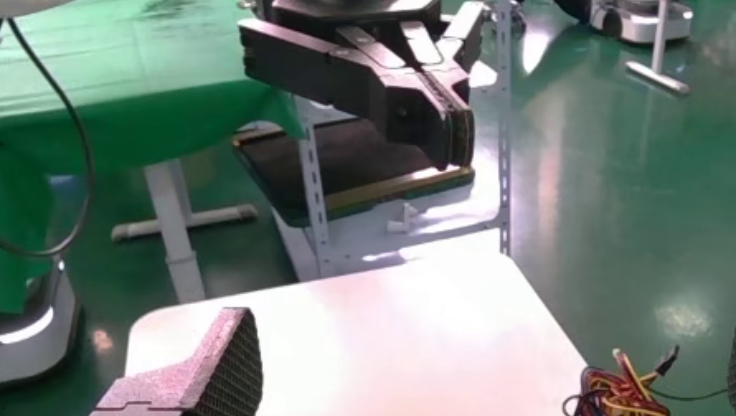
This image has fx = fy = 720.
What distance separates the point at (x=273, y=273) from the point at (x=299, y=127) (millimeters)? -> 908 millimeters
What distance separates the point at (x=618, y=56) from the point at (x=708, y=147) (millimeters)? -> 1279 millimeters
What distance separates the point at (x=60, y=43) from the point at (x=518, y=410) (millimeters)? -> 1408 millimeters
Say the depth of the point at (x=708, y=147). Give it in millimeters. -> 2882 millimeters
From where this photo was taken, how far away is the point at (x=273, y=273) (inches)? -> 92.7 inches
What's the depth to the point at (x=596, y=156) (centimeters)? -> 291.8 centimeters
